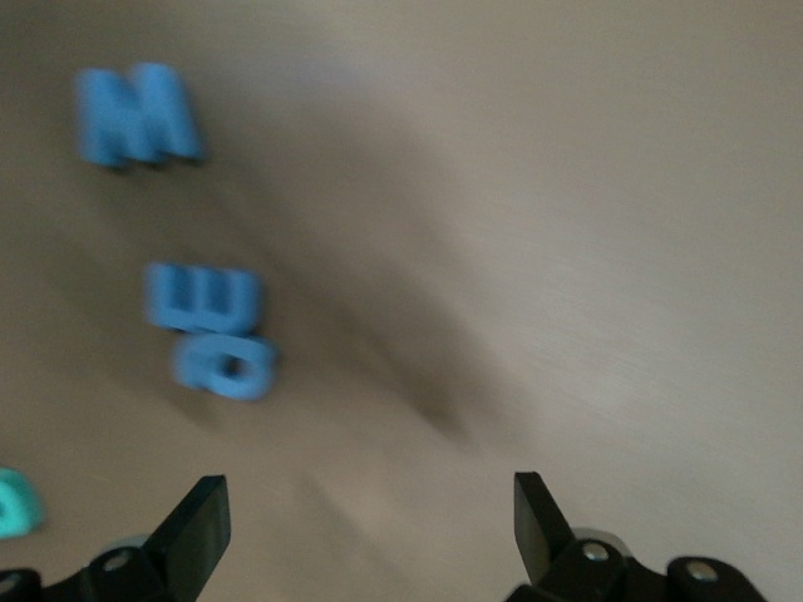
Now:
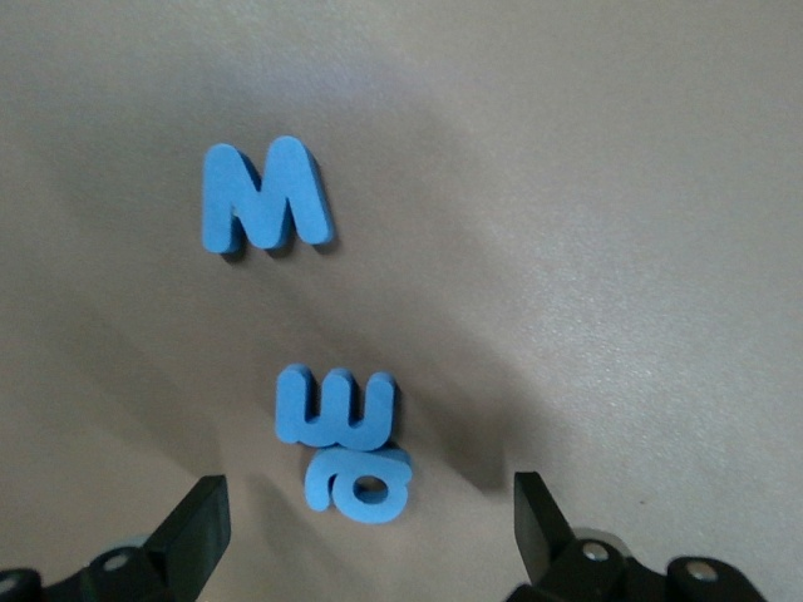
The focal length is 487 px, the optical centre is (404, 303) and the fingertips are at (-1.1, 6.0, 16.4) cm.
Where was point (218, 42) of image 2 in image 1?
out of view
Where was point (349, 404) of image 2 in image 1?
[211, 292]
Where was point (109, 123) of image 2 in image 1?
out of view
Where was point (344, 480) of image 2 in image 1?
[208, 359]
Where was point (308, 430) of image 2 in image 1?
[175, 315]
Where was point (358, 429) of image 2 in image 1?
[219, 314]
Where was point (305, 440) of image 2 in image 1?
[173, 324]
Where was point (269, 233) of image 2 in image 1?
[137, 146]
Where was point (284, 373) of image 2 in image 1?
[151, 266]
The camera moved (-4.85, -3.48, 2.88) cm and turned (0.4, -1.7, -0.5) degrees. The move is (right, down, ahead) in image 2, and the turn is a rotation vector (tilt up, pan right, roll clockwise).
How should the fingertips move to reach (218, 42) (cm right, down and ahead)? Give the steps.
In image 1: out of view, so can't triangulate
Depth ≈ 14.5 cm
Right of the camera = (x − centre x) × depth / focal length = (218 − 404) × 14.5 / 487 = -5.5 cm
Down from the camera = (y − centre y) × depth / focal length = (42 − 303) × 14.5 / 487 = -7.8 cm
From the fingertips = (right, down, depth) − fingertips = (-5.5, -7.8, 14.5) − (-1.1, 6.0, 16.4) = (-4.4, -13.8, -1.9) cm
Between the fingers? no
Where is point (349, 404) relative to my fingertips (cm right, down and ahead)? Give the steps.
In image 1: (211, 292)
Lens distortion: small
Corrected for the turn = (211, 292) rotated by (-0.4, 1.7, 0.5) degrees = (228, 294)
Parallax in x = 228 − 349 = -121 px
Pixels from centre = 228 − 404 = -176 px
Depth = (focal length × move right − pixels from centre × move ahead) / parallax = (487 × (-4.85) − (-176) × 2.88) / (-121) = (-2361.95 − (-506.88)) / (-121) = -1855.07 / (-121) = 15.3 cm
Right of the camera = (x − centre x) × depth / focal length = (349 − 404) × 15.3 / 487 = -1.7 cm
Down from the camera = (y − centre y) × depth / focal length = (404 − 303) × 15.3 / 487 = 3.2 cm
From the fingertips = (right, down, depth) − fingertips = (-1.7, 3.2, 15.3) − (-1.1, 6.0, 16.4) = (-0.6, -2.8, -1.1) cm
Between the fingers? no
